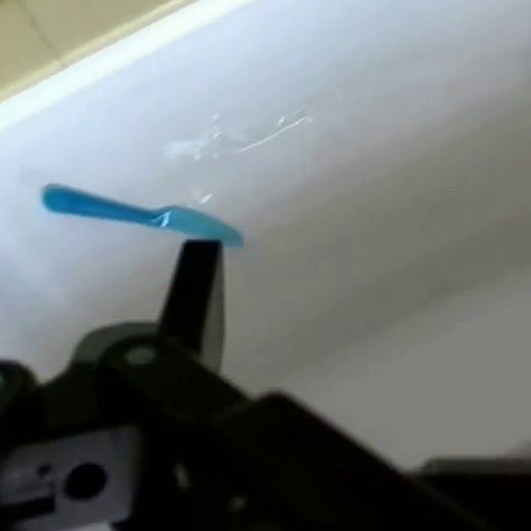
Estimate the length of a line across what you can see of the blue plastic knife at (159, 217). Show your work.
Physical span ≈ 17.0 cm
Edges: (41, 195), (240, 233)
Apparent span = √((240 - 41)² + (233 - 195)²) = 203 px
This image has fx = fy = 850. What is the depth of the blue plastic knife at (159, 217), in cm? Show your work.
Depth = focal length × physical span / apparent span = 850 × 17.0 / 203 = 71.2 cm
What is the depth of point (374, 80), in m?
0.699
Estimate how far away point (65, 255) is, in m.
0.736
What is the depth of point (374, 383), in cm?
84.9
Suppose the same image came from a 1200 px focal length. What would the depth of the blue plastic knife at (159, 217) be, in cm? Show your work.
Depth = focal length × physical span / apparent span = 1200 × 17.0 / 203 = 100.5 cm
